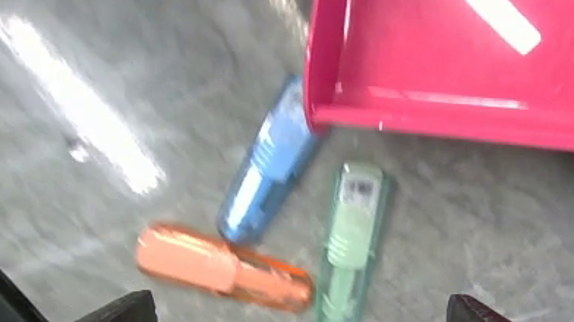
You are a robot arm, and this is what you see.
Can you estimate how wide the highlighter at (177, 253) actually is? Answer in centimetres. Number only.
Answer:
2.3
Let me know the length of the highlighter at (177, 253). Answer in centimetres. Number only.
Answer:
8.7
